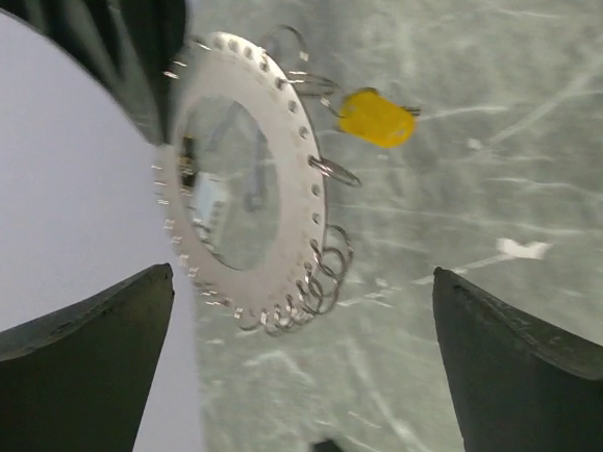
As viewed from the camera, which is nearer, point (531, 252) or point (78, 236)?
point (531, 252)

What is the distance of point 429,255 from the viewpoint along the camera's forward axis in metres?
0.348

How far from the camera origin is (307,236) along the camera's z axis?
18.0cm

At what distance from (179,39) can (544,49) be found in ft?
0.732

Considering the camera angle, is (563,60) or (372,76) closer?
(563,60)

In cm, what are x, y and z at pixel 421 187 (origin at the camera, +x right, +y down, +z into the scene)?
(9.7, -3.1, 35.8)

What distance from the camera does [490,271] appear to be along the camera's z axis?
304 millimetres

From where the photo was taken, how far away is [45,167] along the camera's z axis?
0.703 m

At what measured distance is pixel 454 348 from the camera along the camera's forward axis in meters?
0.123

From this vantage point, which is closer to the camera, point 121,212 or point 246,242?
point 246,242

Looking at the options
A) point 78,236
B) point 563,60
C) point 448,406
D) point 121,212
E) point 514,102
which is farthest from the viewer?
point 121,212

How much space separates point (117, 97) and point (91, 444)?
0.651 ft

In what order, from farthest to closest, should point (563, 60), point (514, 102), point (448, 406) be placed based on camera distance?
1. point (448, 406)
2. point (514, 102)
3. point (563, 60)

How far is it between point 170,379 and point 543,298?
59.5 centimetres

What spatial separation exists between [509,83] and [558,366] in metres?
0.274

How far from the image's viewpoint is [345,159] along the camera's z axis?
44.1cm

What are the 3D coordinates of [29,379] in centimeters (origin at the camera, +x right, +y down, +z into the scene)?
(-4.6, 2.6, 7.8)

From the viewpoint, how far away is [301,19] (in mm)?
520

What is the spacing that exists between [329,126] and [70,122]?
0.499 meters

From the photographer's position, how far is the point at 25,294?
0.639 m

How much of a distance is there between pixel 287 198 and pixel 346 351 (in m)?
0.280

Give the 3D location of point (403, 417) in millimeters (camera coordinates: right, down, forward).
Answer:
(83, 156, 363)

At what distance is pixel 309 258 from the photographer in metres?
0.182
